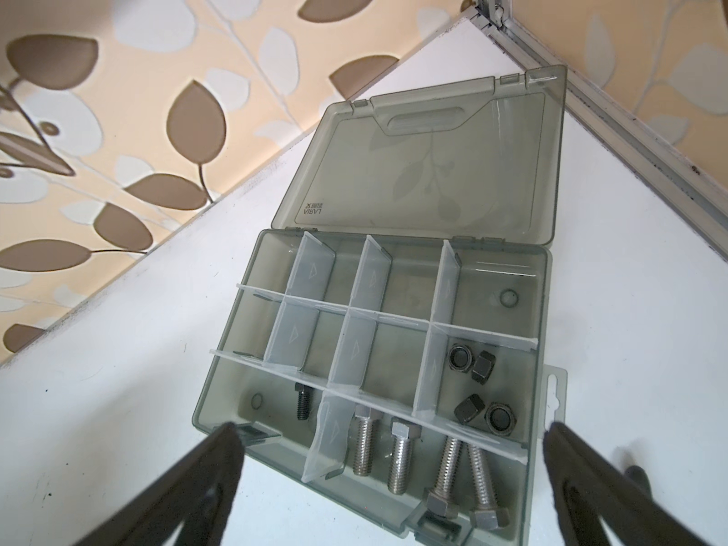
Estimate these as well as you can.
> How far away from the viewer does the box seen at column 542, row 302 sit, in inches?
7.9 inches
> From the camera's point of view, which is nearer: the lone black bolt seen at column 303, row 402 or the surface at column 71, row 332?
The lone black bolt seen at column 303, row 402
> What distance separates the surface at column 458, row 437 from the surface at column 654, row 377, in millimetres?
142 millimetres
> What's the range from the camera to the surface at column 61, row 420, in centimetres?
50.2 centimetres
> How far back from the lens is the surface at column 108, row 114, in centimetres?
40.1 centimetres
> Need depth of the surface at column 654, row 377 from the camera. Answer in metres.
0.192 metres
